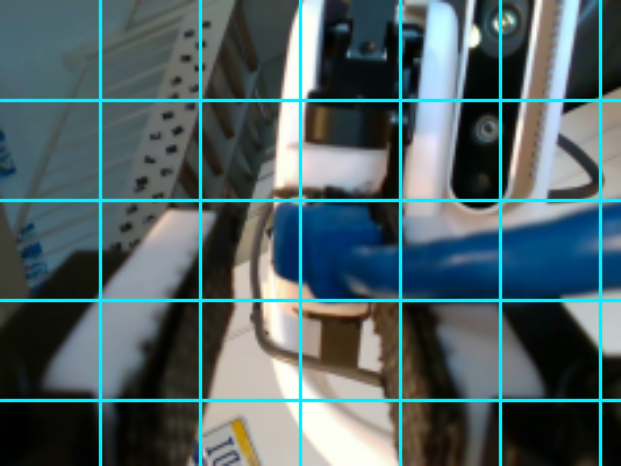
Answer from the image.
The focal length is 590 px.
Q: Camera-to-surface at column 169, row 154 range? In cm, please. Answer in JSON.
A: {"answer_cm": 451}
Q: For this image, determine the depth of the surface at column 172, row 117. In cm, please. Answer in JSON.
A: {"answer_cm": 443}
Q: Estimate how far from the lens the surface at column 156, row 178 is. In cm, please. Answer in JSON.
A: {"answer_cm": 457}
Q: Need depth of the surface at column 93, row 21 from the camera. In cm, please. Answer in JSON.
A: {"answer_cm": 404}
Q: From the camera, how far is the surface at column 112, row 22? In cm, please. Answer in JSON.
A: {"answer_cm": 405}
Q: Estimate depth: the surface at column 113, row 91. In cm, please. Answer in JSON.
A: {"answer_cm": 431}
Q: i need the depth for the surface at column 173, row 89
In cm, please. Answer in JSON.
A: {"answer_cm": 433}
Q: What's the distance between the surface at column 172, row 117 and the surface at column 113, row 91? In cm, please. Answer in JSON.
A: {"answer_cm": 44}
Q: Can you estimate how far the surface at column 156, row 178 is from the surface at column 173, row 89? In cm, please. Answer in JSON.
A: {"answer_cm": 70}
